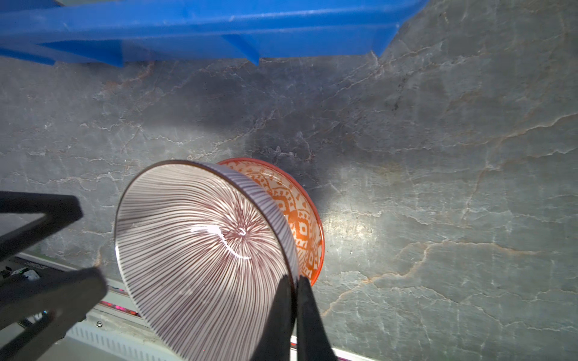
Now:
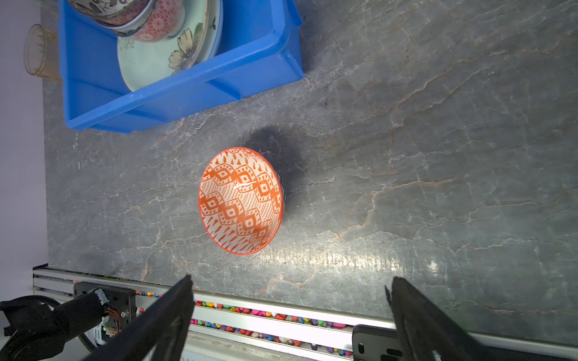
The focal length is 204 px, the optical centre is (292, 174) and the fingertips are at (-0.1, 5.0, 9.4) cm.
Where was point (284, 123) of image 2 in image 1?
[323, 118]
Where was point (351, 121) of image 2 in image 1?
[427, 144]
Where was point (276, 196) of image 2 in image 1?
[298, 223]
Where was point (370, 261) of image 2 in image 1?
[400, 313]
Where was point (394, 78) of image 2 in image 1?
[514, 97]
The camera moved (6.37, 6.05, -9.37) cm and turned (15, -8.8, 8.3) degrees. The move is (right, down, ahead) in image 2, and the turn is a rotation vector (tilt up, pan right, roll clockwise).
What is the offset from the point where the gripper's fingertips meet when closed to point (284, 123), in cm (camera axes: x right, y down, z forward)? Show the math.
Same point in image 1: (323, 118)
Lens distortion: small
Without the rotation = (323, 118) rotated by (-15, 8.8, -8.3) degrees = (350, 166)
Disparity in x = 350 - 284 = 66 px
Pixels from centre = 350 - 292 = 58 px
Depth = (focal length * move right - pixels from centre * move ahead) / disparity = (204 * 6.37 - 58 * (-9.37)) / 66 = (1299.48 - (-543.46)) / 66 = 1842.94 / 66 = 27.9 cm
Right of the camera ≈ -1.1 cm
Down from the camera ≈ -6.5 cm
From the fingertips = (right, down, depth) - fingertips = (-1.1, -6.5, 27.9) - (-0.1, 5.0, 9.4) = (-1.0, -11.5, 18.5) cm
Between the fingers? no
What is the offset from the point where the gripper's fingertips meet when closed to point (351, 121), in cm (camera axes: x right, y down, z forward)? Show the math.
Same point in image 1: (427, 144)
Lens distortion: small
Without the rotation = (427, 144) rotated by (-15, 8.8, -8.3) degrees = (472, 174)
Disparity in x = 472 - 351 = 121 px
Pixels from centre = 472 - 292 = 180 px
Depth = (focal length * move right - pixels from centre * move ahead) / disparity = (204 * 6.37 - 180 * (-9.37)) / 121 = (1299.48 - (-1686.6)) / 121 = 2986.08 / 121 = 24.7 cm
Right of the camera ≈ 7.2 cm
Down from the camera ≈ -6.0 cm
From the fingertips = (right, down, depth) - fingertips = (7.2, -6.0, 24.7) - (-0.1, 5.0, 9.4) = (7.3, -11.0, 15.3) cm
Between the fingers? no
